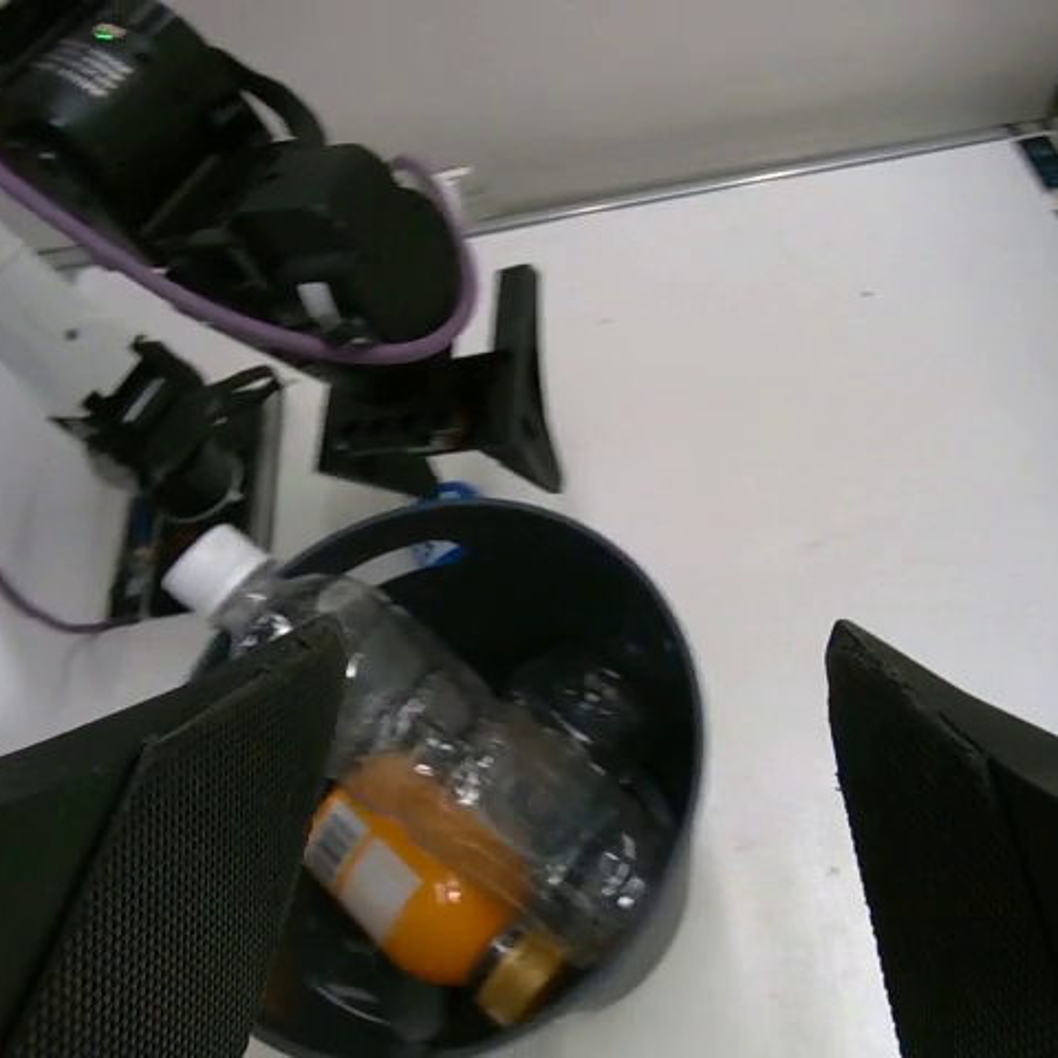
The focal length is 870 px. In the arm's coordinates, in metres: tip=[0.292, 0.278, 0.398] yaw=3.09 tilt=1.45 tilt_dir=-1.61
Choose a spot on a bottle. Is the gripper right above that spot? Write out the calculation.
Bottle: pixel (446, 931)
Spot straight below the gripper: (659, 885)
Error right in the image: about -0.083 m
Error up in the image: about -0.016 m
Image right, in the arm's axes = (cos(yaw), sin(yaw)) = (cos(3.09), sin(3.09)) = (-0.999, 0.052)
Image up, in the arm's axes = (-sin(yaw), cos(yaw)) = (-0.052, -0.999)
Move = error right * image right + error up * image up = -0.083 * (-0.999, 0.052) + (-0.016) * (-0.052, -0.999) = (0.084, 0.012) m
New position = tip + move = (0.292, 0.278) + (0.084, 0.012) = (0.376, 0.290) m
Length of the move = sqrt(0.084^2 + 0.012^2) = 0.085 m
Lined up (within 0.02 m)? 0.085 >= 0.02, so no
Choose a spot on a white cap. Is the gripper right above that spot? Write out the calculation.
White cap: pixel (214, 567)
Spot straight below the gripper: (659, 885)
Error right in the image: about -0.169 m
Error up in the image: about 0.104 m
Image right, in the arm's axes = (cos(yaw), sin(yaw)) = (cos(3.09), sin(3.09)) = (-0.999, 0.052)
Image up, in the arm's axes = (-sin(yaw), cos(yaw)) = (-0.052, -0.999)
Move = error right * image right + error up * image up = -0.169 * (-0.999, 0.052) + 0.104 * (-0.052, -0.999) = (0.163, -0.113) m
New position = tip + move = (0.292, 0.278) + (0.163, -0.113) = (0.455, 0.165) m
Length of the move = sqrt(0.163^2 + (-0.113)^2) = 0.198 m
Lined up (within 0.02 m)? 0.198 >= 0.02, so no
